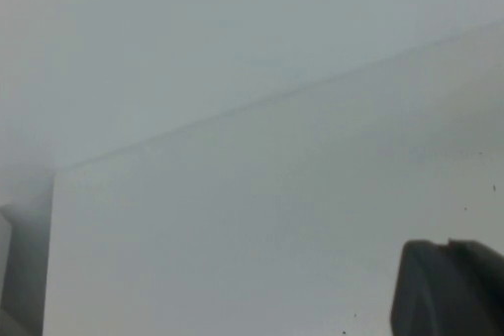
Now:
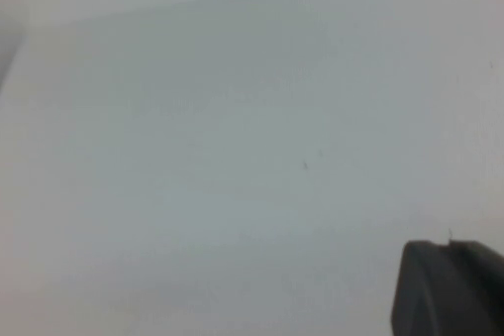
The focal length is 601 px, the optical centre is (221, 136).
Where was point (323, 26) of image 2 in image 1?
[331, 148]
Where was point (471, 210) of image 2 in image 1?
out of view
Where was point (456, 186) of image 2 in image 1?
out of view
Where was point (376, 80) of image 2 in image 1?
[394, 219]
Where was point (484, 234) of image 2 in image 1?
out of view
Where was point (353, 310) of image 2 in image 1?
out of view
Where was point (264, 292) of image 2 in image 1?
out of view
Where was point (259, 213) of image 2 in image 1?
out of view
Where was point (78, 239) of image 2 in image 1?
out of view
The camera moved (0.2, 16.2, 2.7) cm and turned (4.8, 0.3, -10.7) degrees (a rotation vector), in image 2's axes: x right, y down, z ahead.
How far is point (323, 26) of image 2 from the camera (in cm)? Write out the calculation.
In image 1: (331, 148)
Lens distortion: small
With the camera's turn undone = (331, 148) rotated by (-4.8, -0.3, 10.7) degrees = (320, 218)
Disparity in y = 218 - 26 = 192 px
Pixels from centre = 218 - 136 = 82 px
Depth = (focal length * move down - pixels from centre * move ahead) / disparity = (601 * 16.2 - 82 * 2.7) / 192 = (9736.2 - 221.4) / 192 = 9514.8 / 192 = 49.6 cm
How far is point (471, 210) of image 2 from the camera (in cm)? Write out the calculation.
In image 1: out of view, so can't triangulate
Estimated depth ≈ 31.2 cm
